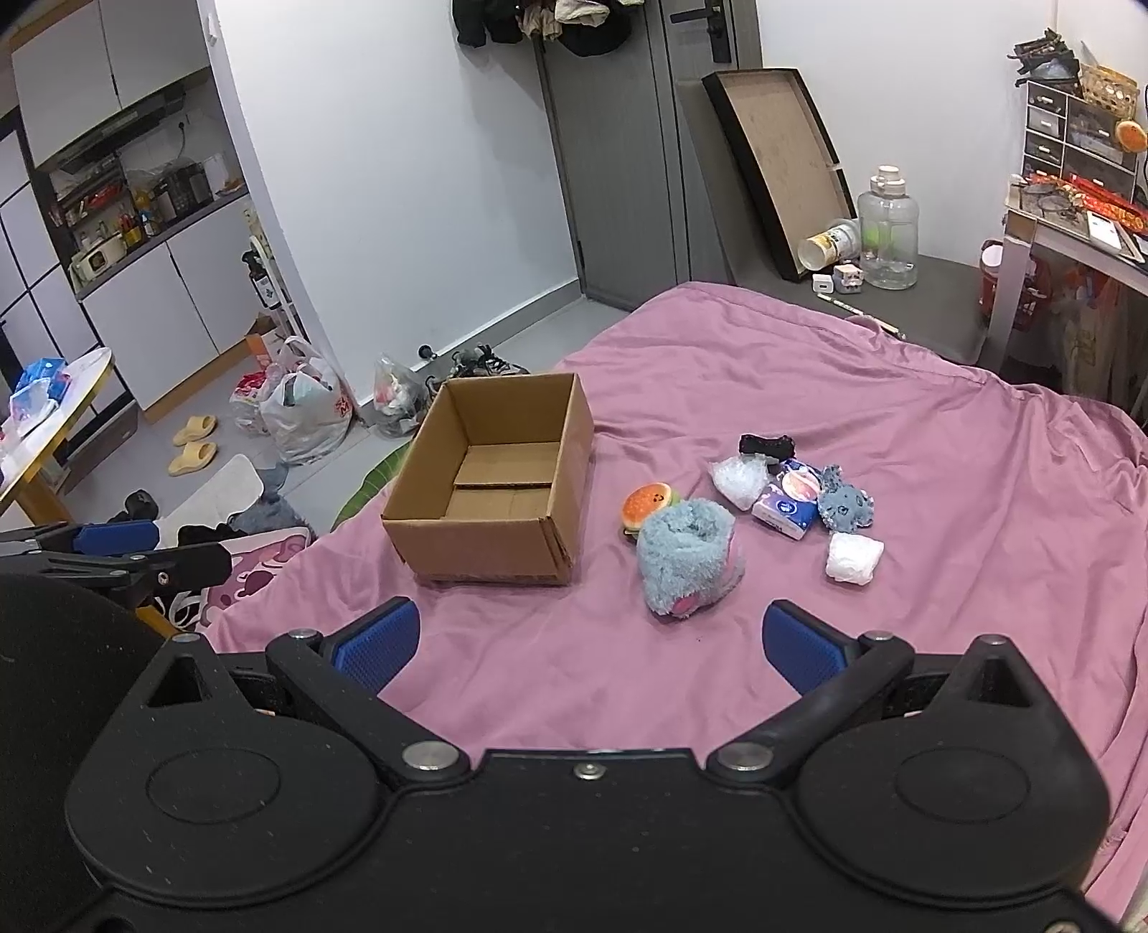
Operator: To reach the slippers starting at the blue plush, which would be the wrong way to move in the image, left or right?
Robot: right
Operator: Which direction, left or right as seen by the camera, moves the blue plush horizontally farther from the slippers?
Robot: right
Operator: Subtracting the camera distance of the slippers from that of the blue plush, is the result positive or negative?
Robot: negative
